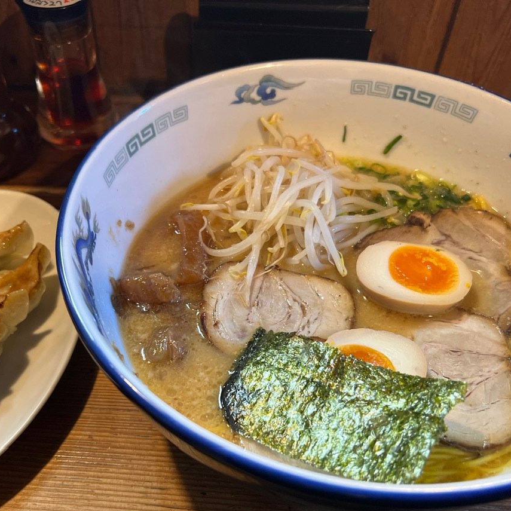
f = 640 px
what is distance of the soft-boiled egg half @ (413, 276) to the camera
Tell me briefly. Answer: 30.8 centimeters, roughly.
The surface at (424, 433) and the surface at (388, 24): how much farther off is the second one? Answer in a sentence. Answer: I'd say 15.2 centimeters.
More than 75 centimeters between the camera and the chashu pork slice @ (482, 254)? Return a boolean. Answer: False
